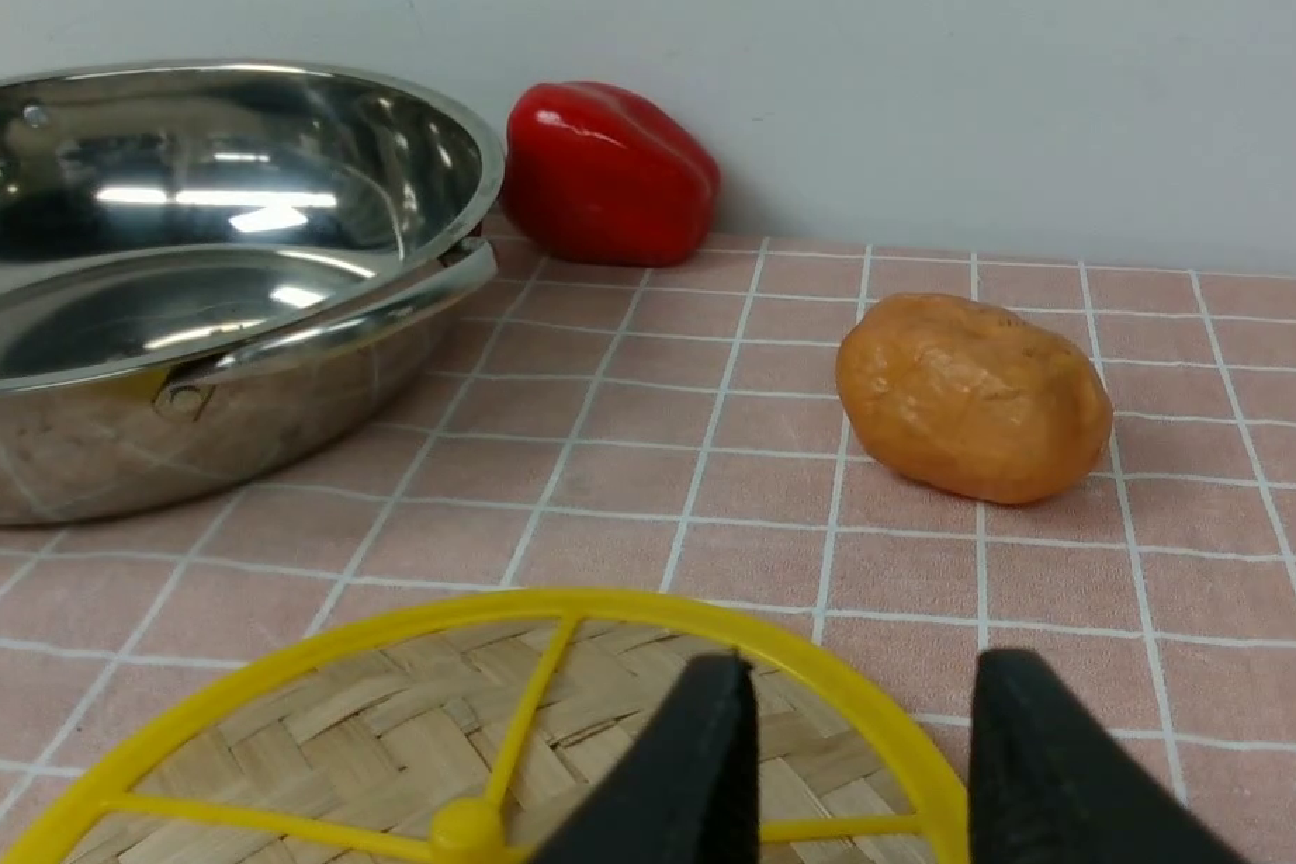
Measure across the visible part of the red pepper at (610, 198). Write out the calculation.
Real size ~ 7.0 cm
Endpoints: (603, 263), (622, 88)
Size in pixels = sqrt((622 - 603)**2 + (263 - 88)**2) = 176 px
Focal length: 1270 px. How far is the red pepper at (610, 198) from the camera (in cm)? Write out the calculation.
Depth = focal length * real size / size in pixels = 1270 * 7.0 / 176 = 50.5 cm
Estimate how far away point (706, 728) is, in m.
0.097
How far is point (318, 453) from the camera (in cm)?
40.9
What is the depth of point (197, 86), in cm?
50.5
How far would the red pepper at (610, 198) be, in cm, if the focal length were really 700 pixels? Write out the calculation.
Depth = focal length * real size / size in pixels = 700 * 7.0 / 176 = 27.8 cm
